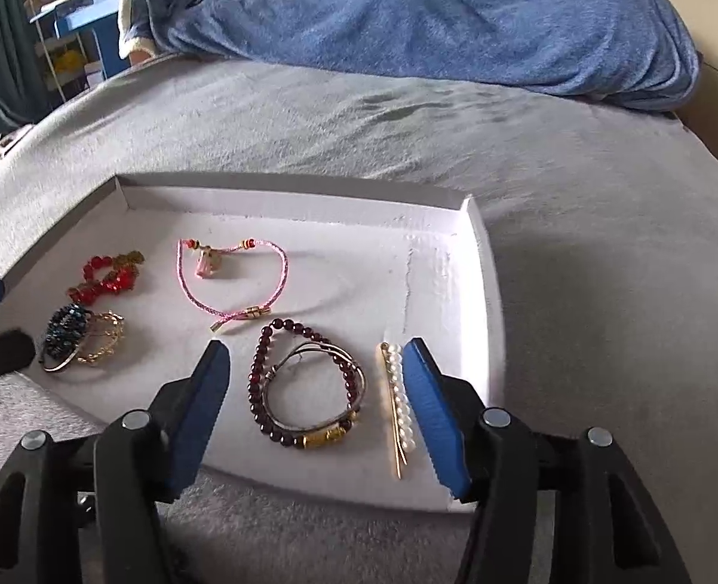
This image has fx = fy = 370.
(1) What's the 3D distance the surface at (503, 414) to the surface at (321, 113)?
Solution: 41.9 centimetres
(2) Of the surface at (610, 119) and the surface at (390, 528), which has the smaller depth?
Solution: the surface at (390, 528)
(3) what depth is the surface at (503, 414) at
Solution: 8.2 centimetres
(4) Please give distance of the surface at (610, 119) from the surface at (323, 435).
Solution: 66.7 centimetres
(5) ok so the surface at (323, 435) and the surface at (338, 320), which one is further away from the camera in this shot
Solution: the surface at (338, 320)
(6) closer to camera: the surface at (321, 113) or the surface at (347, 432)?
Solution: the surface at (347, 432)
(7) Measure how far the surface at (347, 432) and the surface at (390, 528) are from each other.
Solution: 4.8 centimetres
